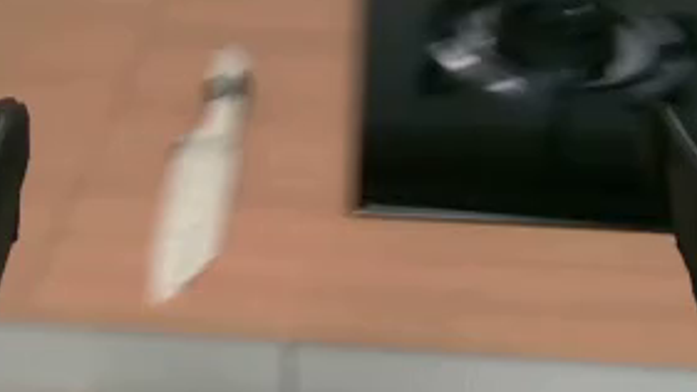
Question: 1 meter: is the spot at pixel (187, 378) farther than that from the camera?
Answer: no

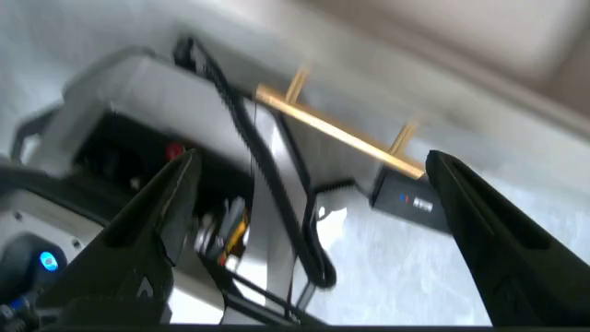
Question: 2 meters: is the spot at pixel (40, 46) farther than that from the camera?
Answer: no

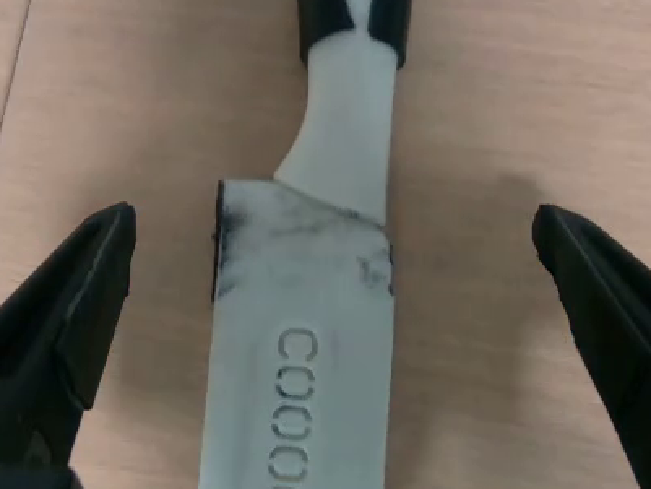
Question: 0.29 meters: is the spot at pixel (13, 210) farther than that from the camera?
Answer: no

